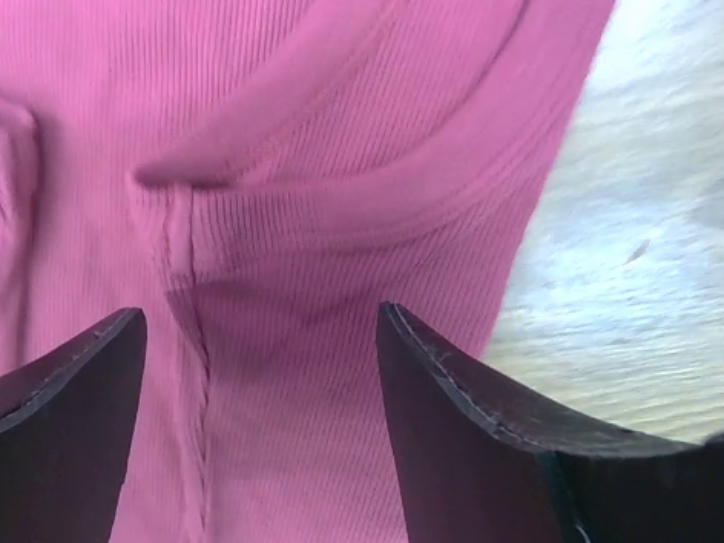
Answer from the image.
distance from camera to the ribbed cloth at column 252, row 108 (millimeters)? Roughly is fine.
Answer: 156
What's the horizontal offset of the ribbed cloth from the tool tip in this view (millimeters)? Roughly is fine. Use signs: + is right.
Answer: -2
